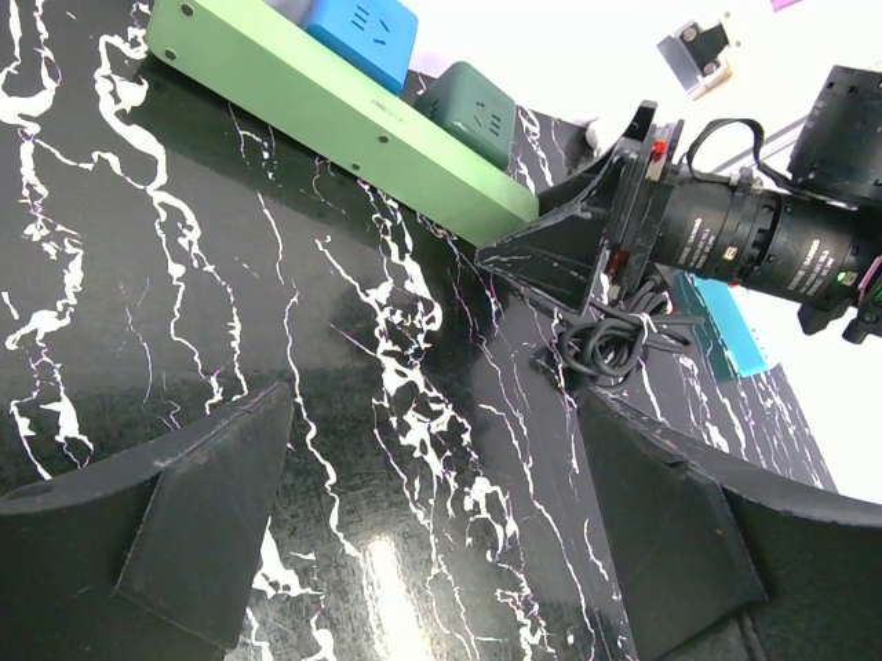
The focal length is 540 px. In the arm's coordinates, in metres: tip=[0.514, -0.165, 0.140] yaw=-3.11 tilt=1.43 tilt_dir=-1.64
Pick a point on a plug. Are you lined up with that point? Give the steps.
Plug: pixel (372, 33)
Spot straight below the gripper: (265, 491)
Error right in the image: about -0.010 m (measured parallel to the ground, though from here the point appears right of the landing spot)
Error up in the image: about 0.239 m
Image right, in the arm's axes = (cos(yaw), sin(yaw)) = (cos(-3.11), sin(-3.11)) = (-1.000, -0.032)
Image up, in the arm's axes = (-sin(yaw), cos(yaw)) = (0.032, -1.000)
Move = error right * image right + error up * image up = -0.010 * (-1.000, -0.032) + 0.239 * (0.032, -1.000) = (0.018, -0.239) m
Target = tip + move = (0.514, -0.165) + (0.018, -0.239) = (0.532, -0.404) m
Distance to move = sqrt(0.018^2 + (-0.239)^2) = 0.240 m
Lined up (within 0.02 m)? 0.240 >= 0.02, so no
